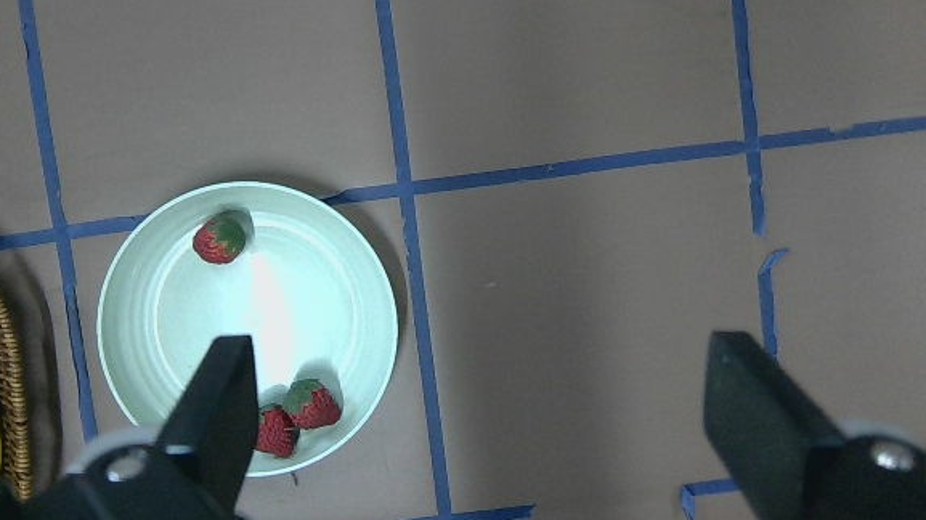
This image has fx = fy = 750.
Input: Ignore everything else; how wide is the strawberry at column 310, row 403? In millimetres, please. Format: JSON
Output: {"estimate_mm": 28}
